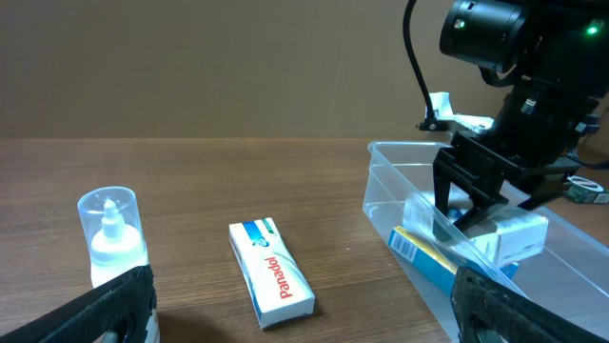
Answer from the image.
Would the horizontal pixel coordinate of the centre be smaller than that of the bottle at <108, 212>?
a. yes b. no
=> b
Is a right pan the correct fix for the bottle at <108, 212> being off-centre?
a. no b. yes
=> a
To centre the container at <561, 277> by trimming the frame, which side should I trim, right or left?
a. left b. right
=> a
